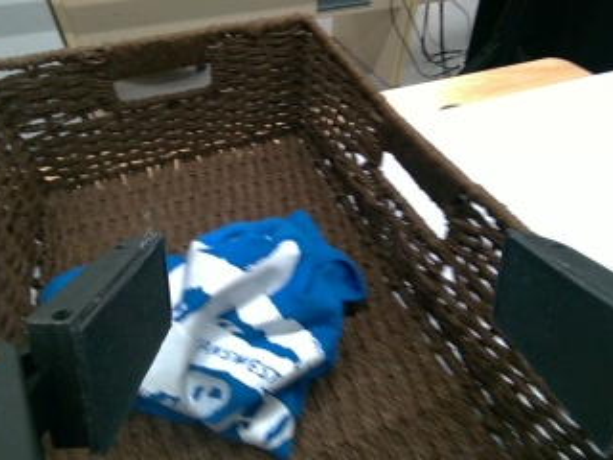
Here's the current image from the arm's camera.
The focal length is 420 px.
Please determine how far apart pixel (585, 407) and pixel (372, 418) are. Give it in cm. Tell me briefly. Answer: A string stretched from pixel (585, 407) to pixel (372, 418) would measure 18.9 centimeters.
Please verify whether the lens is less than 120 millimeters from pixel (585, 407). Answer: Yes
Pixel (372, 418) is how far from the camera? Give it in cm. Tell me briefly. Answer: Pixel (372, 418) lies at roughly 24.4 centimeters from the camera.
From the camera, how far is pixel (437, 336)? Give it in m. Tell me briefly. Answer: From where the picture was taken, pixel (437, 336) is about 0.279 meters away.
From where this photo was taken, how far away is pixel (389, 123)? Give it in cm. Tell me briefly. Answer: Along the camera's viewing axis, pixel (389, 123) is 28.1 centimeters out.
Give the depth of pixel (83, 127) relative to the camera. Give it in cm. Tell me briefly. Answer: In this image, the depth of pixel (83, 127) is roughly 34.2 centimeters.
